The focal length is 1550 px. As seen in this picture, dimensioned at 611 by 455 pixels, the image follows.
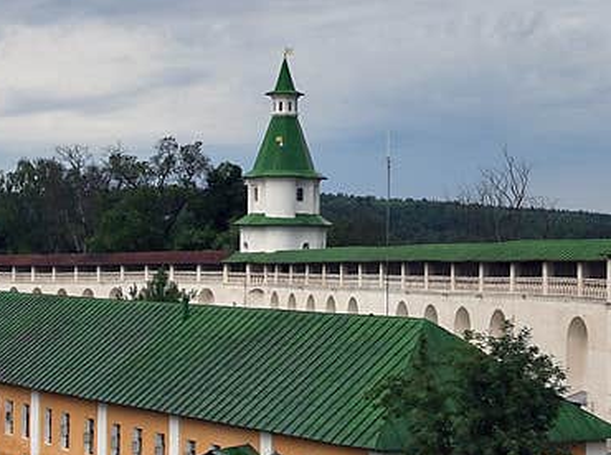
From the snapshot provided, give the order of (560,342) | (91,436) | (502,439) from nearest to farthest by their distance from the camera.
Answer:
(502,439) < (91,436) < (560,342)

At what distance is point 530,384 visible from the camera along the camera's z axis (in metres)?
26.7

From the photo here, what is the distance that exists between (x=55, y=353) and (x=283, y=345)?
11405mm

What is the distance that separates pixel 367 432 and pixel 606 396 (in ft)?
62.0

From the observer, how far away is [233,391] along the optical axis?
3531 cm

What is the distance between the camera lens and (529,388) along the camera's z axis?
26.7m

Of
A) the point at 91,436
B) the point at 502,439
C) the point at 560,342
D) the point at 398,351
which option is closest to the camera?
the point at 502,439

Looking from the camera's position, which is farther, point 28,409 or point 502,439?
point 28,409

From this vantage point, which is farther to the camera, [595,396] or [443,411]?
[595,396]

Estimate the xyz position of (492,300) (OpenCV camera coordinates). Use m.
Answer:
(6.88, 2.70, 56.62)

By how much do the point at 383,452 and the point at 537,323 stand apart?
989 inches

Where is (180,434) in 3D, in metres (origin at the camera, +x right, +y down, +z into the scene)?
(-2.90, 4.83, 36.43)

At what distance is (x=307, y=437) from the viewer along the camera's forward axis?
30864 millimetres

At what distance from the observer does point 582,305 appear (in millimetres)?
49685

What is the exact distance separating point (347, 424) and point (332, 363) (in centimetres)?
334

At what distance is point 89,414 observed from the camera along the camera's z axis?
135 feet

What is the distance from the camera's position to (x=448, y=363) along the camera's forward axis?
29532mm

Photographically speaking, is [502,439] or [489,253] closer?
[502,439]

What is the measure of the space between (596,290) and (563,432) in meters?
19.4

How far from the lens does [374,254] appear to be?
6766 cm

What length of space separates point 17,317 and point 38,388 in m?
8.15

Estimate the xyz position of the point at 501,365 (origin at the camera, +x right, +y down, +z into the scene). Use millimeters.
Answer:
(3389, 2389, 26738)

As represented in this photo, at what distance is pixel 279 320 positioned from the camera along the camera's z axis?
37.7 metres
